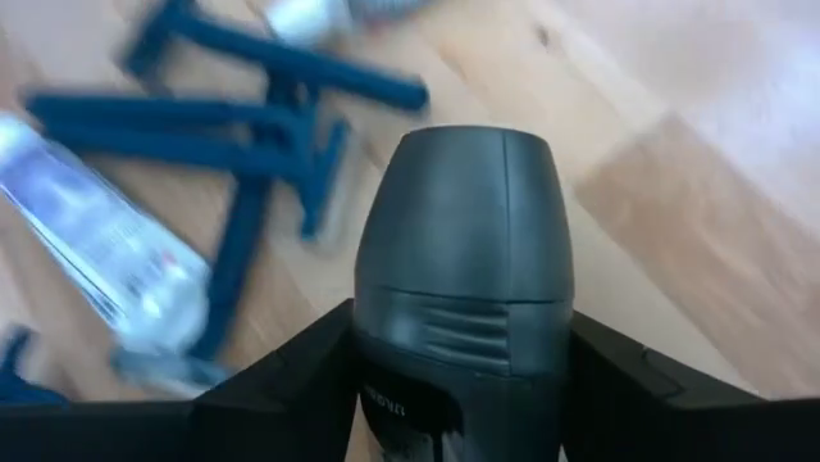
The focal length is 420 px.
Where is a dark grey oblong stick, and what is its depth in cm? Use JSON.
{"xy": [463, 268], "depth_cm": 7.2}
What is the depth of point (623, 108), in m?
0.138
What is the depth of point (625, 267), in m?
0.124
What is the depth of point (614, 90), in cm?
14.0
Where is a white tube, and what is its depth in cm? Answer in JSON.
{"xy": [104, 244], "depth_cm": 13.0}
